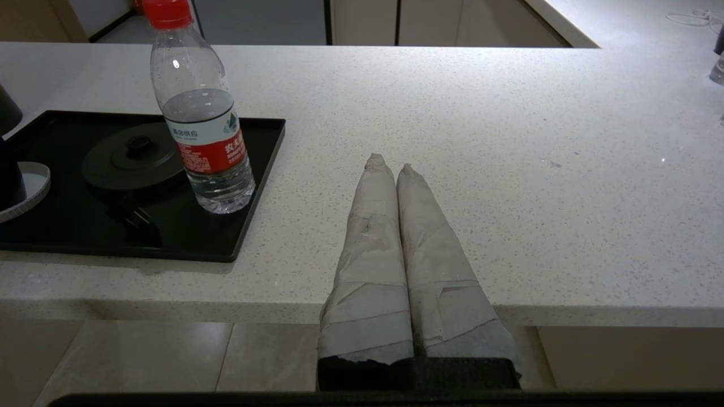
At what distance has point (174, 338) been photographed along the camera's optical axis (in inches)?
44.48

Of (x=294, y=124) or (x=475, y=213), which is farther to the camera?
(x=294, y=124)

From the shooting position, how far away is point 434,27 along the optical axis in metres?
1.89

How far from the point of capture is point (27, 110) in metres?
0.56

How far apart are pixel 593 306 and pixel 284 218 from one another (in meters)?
0.32

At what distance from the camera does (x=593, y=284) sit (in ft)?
1.13

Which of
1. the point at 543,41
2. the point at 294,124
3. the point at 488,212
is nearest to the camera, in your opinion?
the point at 488,212

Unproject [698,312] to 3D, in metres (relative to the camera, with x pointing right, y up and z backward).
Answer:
(0.304, -0.098, -0.330)

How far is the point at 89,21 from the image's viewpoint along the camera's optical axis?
3.01 m

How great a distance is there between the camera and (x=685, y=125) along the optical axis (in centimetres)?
54.3

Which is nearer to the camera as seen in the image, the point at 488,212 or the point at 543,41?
the point at 488,212

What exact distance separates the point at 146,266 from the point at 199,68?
7.70 inches

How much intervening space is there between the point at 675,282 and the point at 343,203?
1.107 ft

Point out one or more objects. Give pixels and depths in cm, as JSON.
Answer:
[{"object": "bottle", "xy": [207, 130], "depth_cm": 33.1}]

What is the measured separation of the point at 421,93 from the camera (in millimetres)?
610

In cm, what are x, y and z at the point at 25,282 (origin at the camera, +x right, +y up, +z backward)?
(-31.6, -7.3, -33.9)

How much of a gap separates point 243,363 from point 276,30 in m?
1.55

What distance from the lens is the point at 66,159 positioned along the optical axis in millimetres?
472
